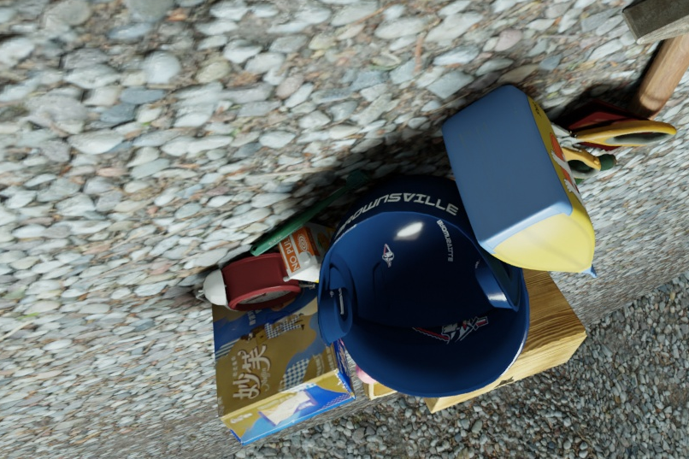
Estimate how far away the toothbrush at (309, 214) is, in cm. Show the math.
Opposite edges: (250, 252), (366, 173)
Real size parallel to the image plane: about 15.9 cm
Size in pixels = sqrt((366 - 250)^2 + (252 - 173)^2) = 140 px
Focal length: about 780 px
Depth = focal length * real size / size in pixels = 780 * 15.9 / 140 = 88.6 cm
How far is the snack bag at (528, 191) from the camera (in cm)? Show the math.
Opposite edges: (503, 85), (576, 273)
Real size parallel to the image plane: about 21.8 cm
Size in pixels = sqrt((576 - 503)^2 + (273 - 85)^2) = 202 px
Depth = focal length * real size / size in pixels = 780 * 21.8 / 202 = 84.2 cm
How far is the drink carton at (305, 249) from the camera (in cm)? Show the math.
Opposite edges: (309, 223), (309, 282)
Real size parallel to the image plane: about 7.3 cm
Size in pixels = 282 - 223 = 59 px
Depth = focal length * real size / size in pixels = 780 * 7.3 / 59 = 96.5 cm
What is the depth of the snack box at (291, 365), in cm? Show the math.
Opposite edges: (215, 305), (249, 444)
Real size parallel to the image plane: about 18.4 cm
Size in pixels = sqrt((249 - 215)^2 + (444 - 305)^2) = 143 px
Depth = focal length * real size / size in pixels = 780 * 18.4 / 143 = 100.4 cm
